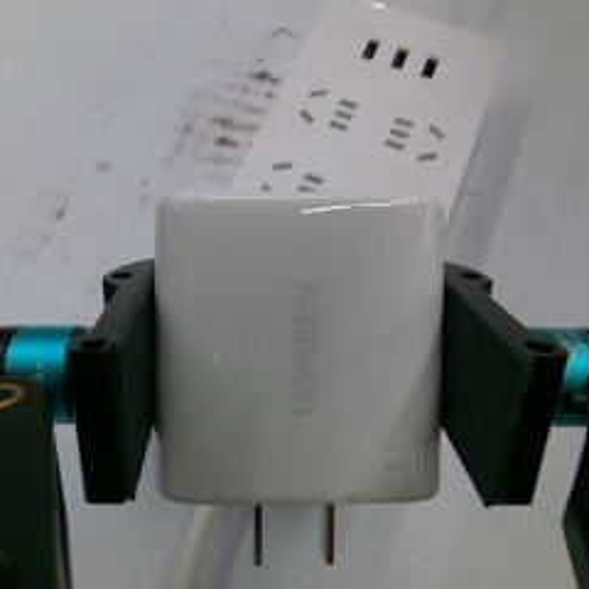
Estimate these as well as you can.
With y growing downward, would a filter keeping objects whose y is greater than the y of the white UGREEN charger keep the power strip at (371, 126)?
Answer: no
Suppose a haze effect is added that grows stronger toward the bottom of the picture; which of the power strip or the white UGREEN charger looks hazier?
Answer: the white UGREEN charger
